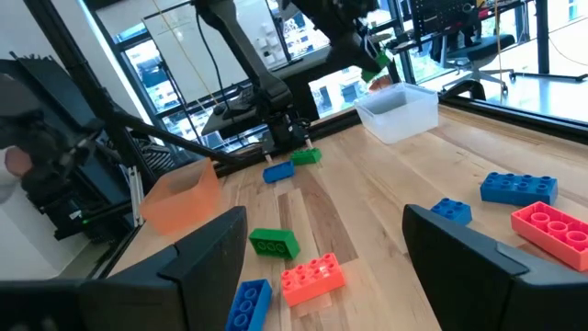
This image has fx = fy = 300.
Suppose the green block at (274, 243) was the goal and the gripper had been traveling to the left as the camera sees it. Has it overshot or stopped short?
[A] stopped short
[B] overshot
A

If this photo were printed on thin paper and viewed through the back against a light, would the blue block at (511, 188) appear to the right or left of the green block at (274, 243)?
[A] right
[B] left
B

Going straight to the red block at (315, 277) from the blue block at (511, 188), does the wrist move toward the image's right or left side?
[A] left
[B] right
A

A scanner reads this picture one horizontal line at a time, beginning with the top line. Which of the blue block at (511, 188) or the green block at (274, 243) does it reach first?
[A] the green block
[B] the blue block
B

